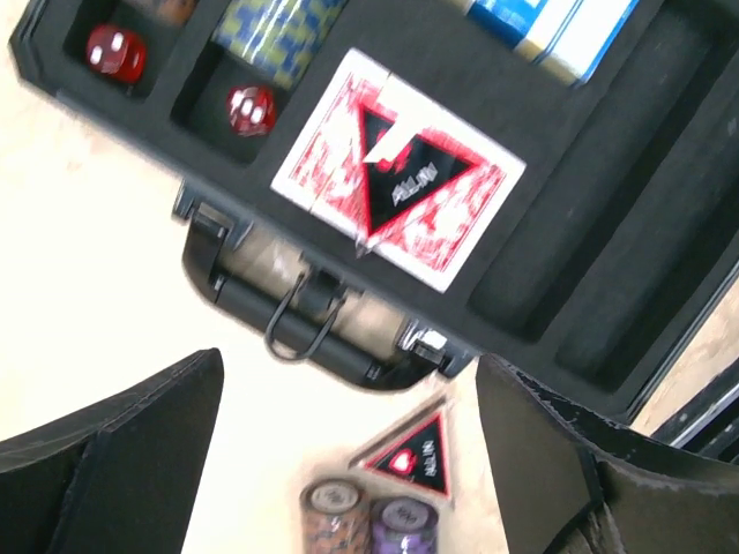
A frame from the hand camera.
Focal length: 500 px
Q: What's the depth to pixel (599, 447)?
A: ~3.1 inches
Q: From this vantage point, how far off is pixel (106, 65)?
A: ~8.5 inches
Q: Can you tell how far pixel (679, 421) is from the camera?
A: ~12.1 inches
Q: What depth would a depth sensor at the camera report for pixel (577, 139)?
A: ~9.6 inches
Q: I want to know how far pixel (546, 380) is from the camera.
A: ~9.6 inches
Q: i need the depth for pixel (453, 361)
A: ~9.6 inches
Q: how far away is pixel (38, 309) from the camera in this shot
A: ~10.9 inches
